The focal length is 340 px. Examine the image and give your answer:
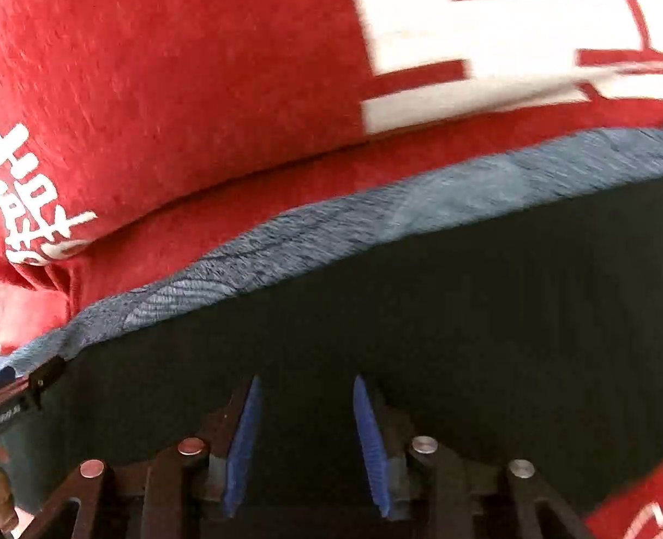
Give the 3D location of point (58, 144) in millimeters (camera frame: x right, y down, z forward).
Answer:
(-167, -83, 148)

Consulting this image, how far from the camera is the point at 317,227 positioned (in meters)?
0.152

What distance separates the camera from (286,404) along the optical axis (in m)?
0.133

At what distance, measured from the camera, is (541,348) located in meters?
0.113

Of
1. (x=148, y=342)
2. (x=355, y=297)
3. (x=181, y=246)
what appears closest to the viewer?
(x=355, y=297)

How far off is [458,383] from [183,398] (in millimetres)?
130

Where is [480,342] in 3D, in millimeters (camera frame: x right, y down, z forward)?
(59, 27, 121)

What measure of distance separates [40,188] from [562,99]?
364mm

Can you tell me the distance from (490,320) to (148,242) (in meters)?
0.236

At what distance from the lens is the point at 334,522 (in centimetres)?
10.2

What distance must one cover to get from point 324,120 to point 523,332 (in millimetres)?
132

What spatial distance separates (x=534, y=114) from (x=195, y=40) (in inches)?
7.42

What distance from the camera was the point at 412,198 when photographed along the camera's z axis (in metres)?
0.140

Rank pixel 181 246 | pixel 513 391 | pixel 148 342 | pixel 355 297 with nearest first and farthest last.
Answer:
1. pixel 513 391
2. pixel 355 297
3. pixel 148 342
4. pixel 181 246

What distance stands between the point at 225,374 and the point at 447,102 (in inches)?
6.85

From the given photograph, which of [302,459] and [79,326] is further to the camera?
[79,326]

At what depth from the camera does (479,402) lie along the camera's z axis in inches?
4.40

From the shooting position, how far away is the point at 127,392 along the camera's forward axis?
6.42 inches

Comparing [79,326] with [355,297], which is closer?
[355,297]

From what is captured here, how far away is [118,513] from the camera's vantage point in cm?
5.3

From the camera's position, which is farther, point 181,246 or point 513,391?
point 181,246

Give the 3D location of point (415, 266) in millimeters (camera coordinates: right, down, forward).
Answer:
(35, -1, 137)

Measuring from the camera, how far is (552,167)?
0.412 ft
